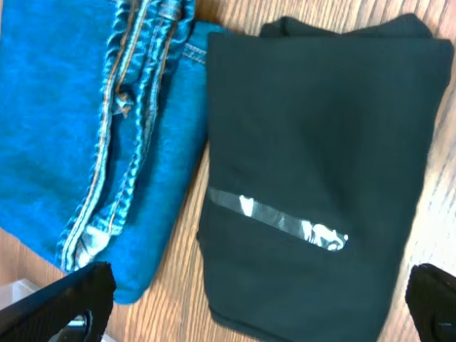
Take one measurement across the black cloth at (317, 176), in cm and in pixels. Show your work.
Actual size ≈ 14.4 cm
Edges: (210, 171), (422, 182)
Apparent size = √((422 - 210)² + (182 - 171)²) = 212 px
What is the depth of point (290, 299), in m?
0.234
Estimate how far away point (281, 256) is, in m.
0.229
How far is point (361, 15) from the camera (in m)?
0.215
